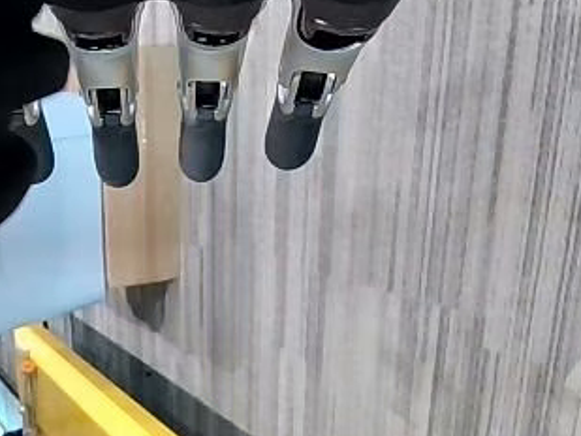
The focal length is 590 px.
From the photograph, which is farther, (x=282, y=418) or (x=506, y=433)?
(x=282, y=418)

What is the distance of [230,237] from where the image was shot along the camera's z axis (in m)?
1.007

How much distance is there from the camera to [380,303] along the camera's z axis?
780mm

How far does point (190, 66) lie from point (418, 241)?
60.1cm

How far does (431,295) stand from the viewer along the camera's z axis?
0.725 m

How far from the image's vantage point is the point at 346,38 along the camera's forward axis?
0.129 metres

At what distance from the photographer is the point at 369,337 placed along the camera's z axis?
0.802 metres

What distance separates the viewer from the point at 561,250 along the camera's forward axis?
60.8 centimetres

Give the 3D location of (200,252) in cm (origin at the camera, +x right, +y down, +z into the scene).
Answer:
(-16.6, 6.4, 108.7)

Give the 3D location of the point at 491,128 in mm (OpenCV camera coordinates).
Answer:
(190, -85, 637)

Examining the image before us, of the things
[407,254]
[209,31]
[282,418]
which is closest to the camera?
[209,31]

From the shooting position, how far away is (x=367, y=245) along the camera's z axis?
2.577 feet

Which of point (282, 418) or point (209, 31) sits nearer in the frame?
point (209, 31)

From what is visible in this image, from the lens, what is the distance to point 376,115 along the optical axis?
2.442ft

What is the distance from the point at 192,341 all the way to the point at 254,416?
0.209 metres

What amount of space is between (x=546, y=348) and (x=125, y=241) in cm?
70.0

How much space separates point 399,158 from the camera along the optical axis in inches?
28.72

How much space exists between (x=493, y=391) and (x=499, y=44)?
1.165ft

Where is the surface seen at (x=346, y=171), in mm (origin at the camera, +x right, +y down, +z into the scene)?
(69, -58, 798)

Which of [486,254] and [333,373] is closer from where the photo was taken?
[486,254]

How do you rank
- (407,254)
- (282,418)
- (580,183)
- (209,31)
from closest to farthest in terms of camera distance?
(209,31) → (580,183) → (407,254) → (282,418)

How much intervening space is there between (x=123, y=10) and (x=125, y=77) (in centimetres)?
2.9

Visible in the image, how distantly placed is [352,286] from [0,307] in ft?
1.896
